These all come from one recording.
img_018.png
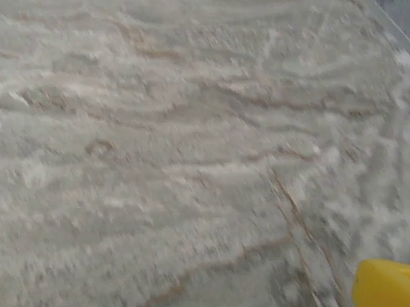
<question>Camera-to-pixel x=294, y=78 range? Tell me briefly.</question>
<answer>About 25.5 centimetres.</answer>
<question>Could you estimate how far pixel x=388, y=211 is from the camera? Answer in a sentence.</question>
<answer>It's about 19.8 centimetres away.</answer>
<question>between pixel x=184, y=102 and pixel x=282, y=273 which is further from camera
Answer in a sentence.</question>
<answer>That's pixel x=184, y=102.</answer>
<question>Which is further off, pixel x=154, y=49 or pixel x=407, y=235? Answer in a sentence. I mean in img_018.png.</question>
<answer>Pixel x=154, y=49 is farther.</answer>
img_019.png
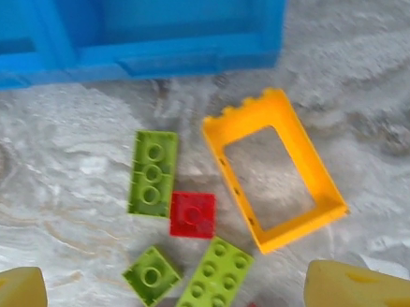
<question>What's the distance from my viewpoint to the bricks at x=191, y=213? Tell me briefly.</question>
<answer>Looks like 26.4 centimetres.</answer>
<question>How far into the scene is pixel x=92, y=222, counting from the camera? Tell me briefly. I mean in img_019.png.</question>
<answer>Close to 28.7 centimetres.</answer>
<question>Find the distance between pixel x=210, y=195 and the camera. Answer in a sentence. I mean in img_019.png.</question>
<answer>It's about 26.2 centimetres away.</answer>
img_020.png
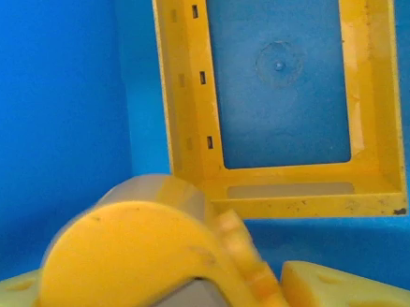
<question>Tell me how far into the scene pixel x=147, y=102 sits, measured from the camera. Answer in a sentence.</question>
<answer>It's about 15.0 centimetres away.</answer>
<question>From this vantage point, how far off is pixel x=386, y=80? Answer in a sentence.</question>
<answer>It's about 10.6 centimetres away.</answer>
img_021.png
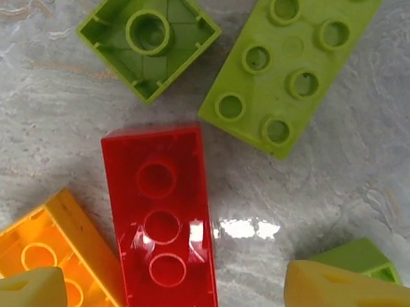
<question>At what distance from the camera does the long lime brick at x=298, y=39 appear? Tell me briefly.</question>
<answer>Depth: 10.9 centimetres.</answer>
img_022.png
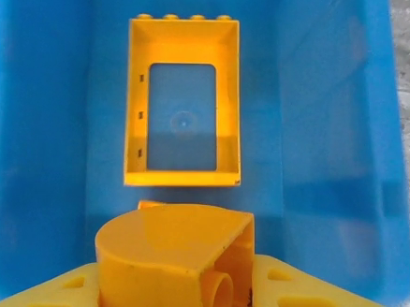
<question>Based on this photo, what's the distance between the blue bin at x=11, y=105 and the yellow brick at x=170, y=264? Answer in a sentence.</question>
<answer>It comes to 10.3 centimetres.</answer>
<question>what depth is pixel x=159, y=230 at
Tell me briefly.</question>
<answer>About 8.0 centimetres from the camera.</answer>
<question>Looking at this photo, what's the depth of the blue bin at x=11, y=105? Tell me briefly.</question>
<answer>Roughly 13.1 centimetres from the viewpoint.</answer>
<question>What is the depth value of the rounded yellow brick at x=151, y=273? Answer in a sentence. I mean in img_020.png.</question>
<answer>I'd say 6.7 centimetres.</answer>
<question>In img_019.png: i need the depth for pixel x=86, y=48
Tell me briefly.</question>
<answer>Maybe 24.9 centimetres.</answer>
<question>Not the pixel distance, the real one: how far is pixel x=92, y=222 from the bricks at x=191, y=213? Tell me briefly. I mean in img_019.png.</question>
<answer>About 8.4 centimetres, straight-line.</answer>
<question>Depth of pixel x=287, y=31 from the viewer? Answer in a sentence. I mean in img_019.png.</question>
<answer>The camera is 30.3 centimetres from pixel x=287, y=31.</answer>
